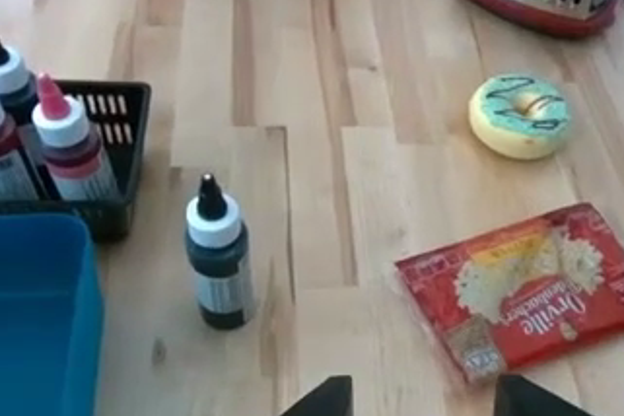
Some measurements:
Using the green-iced donut as the anchor, which vertical direction in the image is the packet? Answer up or down.
down
Is the green-iced donut narrower than a width of 6 centimeters? True or false?
False
Determine whether the green-iced donut must move left or right to become horizontally centred in the image.
left
left or right: which way should the packet move to be centred horizontally in the shot?
left
